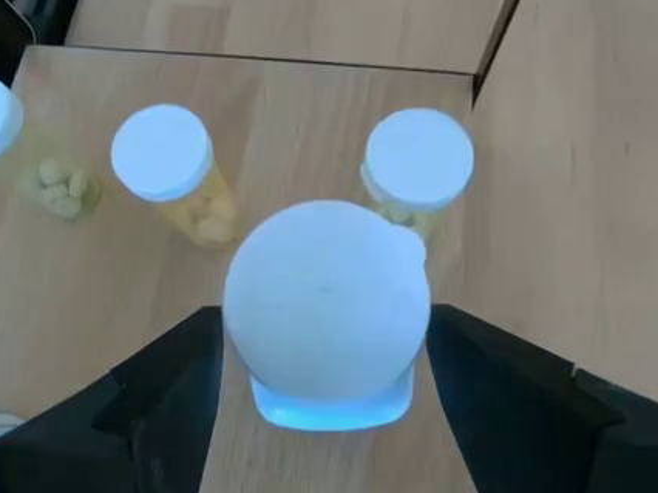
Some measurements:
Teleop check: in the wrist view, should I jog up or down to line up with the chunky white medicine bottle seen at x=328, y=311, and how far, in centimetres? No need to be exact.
1 centimeter up
